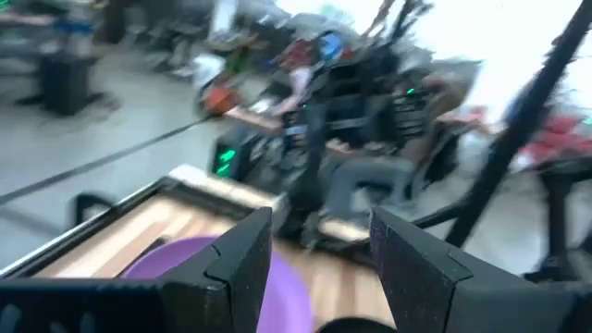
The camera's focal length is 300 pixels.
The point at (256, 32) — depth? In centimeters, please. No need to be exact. approx. 496 cm
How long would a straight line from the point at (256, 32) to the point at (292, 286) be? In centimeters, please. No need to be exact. approx. 523 cm
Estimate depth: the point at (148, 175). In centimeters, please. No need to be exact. approx. 267 cm
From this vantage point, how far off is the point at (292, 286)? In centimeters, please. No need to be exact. approx. 36 cm
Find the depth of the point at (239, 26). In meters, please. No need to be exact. approx. 5.00 m
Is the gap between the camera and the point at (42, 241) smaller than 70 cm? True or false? false
